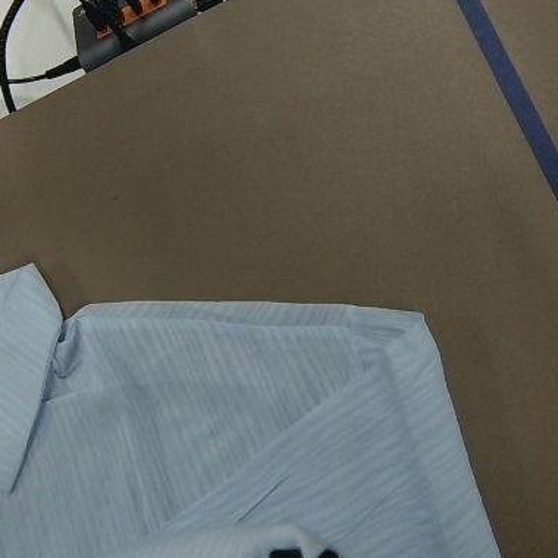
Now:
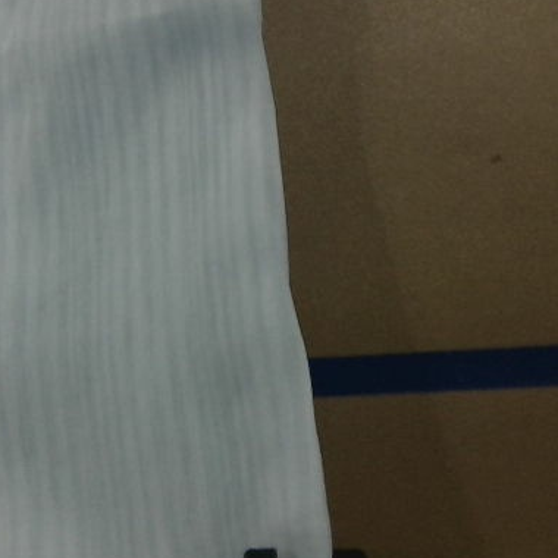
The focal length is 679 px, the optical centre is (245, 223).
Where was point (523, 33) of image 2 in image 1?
out of view
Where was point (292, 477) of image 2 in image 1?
out of view
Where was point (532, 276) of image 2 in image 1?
out of view
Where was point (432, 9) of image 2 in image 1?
out of view
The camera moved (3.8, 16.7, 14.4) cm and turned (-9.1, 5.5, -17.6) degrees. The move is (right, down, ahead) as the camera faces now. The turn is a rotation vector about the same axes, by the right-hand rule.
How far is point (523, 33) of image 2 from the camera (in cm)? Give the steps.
Same point in image 1: out of view, so can't triangulate
Depth by eye ~ 17.3 cm
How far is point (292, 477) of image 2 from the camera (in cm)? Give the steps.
Same point in image 1: out of view, so can't triangulate
Depth by eye ~ 16.4 cm
